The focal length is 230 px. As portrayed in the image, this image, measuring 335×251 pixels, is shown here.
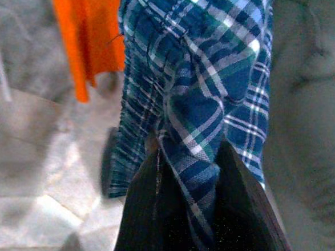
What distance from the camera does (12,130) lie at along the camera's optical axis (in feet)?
2.864

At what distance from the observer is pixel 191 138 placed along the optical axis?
66 mm

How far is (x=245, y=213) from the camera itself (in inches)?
2.24

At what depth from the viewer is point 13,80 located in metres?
0.986

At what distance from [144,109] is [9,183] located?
0.861 metres

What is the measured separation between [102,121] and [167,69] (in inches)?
33.95

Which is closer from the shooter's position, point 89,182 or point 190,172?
point 190,172

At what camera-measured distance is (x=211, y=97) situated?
7.0 centimetres

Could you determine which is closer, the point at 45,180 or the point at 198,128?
the point at 198,128

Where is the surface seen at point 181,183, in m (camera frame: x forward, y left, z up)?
(0.063, -0.004, -0.015)

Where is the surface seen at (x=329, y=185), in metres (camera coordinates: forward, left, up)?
(0.534, -0.372, -0.138)

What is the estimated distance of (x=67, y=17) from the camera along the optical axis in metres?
0.601

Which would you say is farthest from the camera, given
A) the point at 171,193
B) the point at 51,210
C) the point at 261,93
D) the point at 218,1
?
the point at 51,210

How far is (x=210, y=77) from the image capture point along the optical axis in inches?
2.96

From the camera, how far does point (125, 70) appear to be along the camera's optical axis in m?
0.121

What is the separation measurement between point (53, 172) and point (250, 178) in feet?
2.840

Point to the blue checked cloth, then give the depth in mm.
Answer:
(204, 73), 77 mm

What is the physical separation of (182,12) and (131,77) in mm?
46
